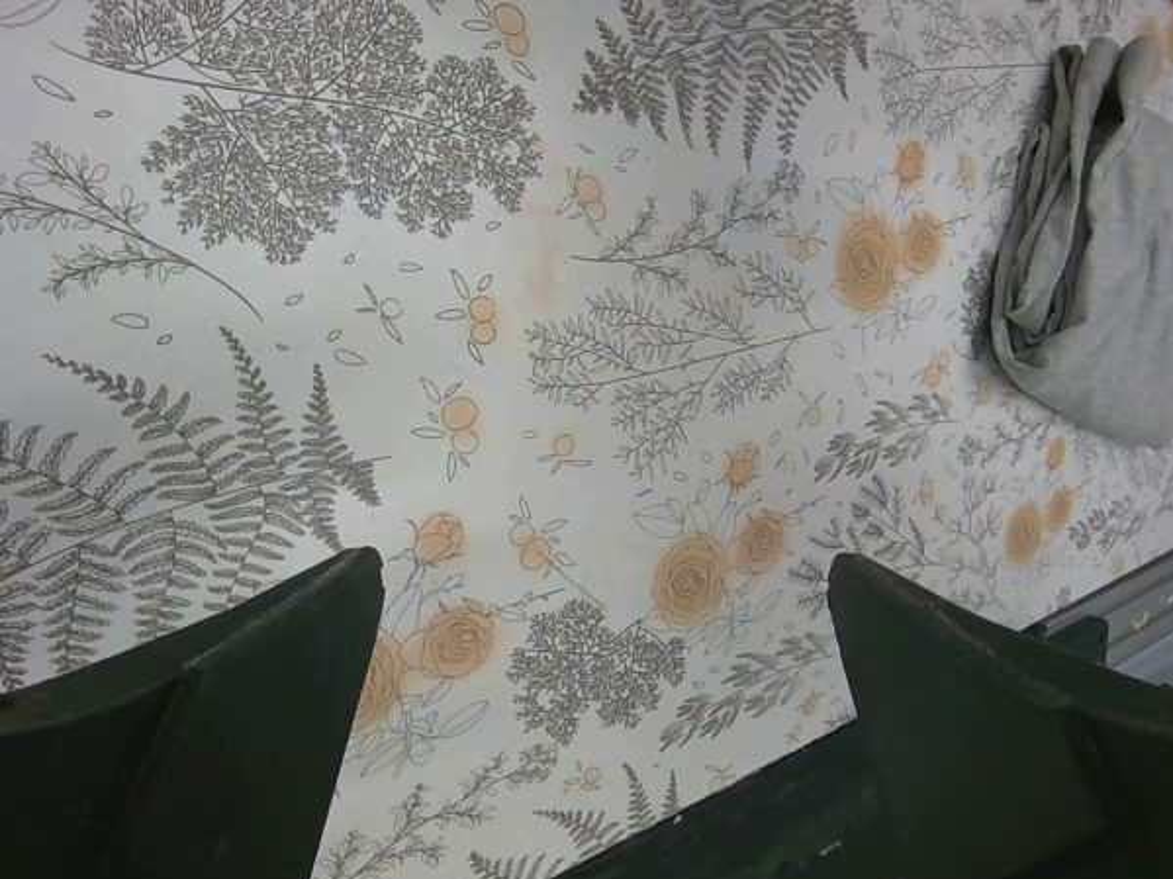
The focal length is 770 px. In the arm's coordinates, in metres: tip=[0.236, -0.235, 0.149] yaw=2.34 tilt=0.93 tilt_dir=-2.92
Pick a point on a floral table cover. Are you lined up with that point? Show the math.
Floral table cover: at (576, 304)
Going straight down, the gripper lands at: (386, 490)
Gap right in the picture ≈ 0.072 m
Gap up in the picture ≈ 0.064 m
Picture right, in the arm's axes = (cos(yaw), sin(yaw)) = (cos(2.34), sin(2.34)) = (-0.696, 0.718)
Picture up, in the arm's axes = (-sin(yaw), cos(yaw)) = (-0.718, -0.696)
Move = gap right × picture right + gap up × picture up = 0.072 × (-0.696, 0.718) + 0.064 × (-0.718, -0.696) = (-0.096, 0.007) m
Goal = tip + move = (0.236, -0.235) + (-0.096, 0.007) = (0.140, -0.228) m
Length of the move = √((-0.096)² + 0.007²) = 0.096 m
Lined up (within 0.02 m)? 0.096 ≥ 0.02, so no
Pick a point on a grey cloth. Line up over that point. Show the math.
Grey cloth: at (1117, 253)
Going straight down, the gripper lands at: (386, 490)
Gap right in the picture ≈ 0.398 m
Gap up in the picture ≈ 0.109 m
Picture right, in the arm's axes = (cos(yaw), sin(yaw)) = (cos(2.34), sin(2.34)) = (-0.696, 0.718)
Picture up, in the arm's axes = (-sin(yaw), cos(yaw)) = (-0.718, -0.696)
Move = gap right × picture right + gap up × picture up = 0.398 × (-0.696, 0.718) + 0.109 × (-0.718, -0.696) = (-0.355, 0.210) m
Goal = tip + move = (0.236, -0.235) + (-0.355, 0.210) = (-0.119, -0.025) m
Length of the move = √((-0.355)² + 0.210²) = 0.412 m
Lined up before the move (within 0.02 m)? 0.412 ≥ 0.02, so no
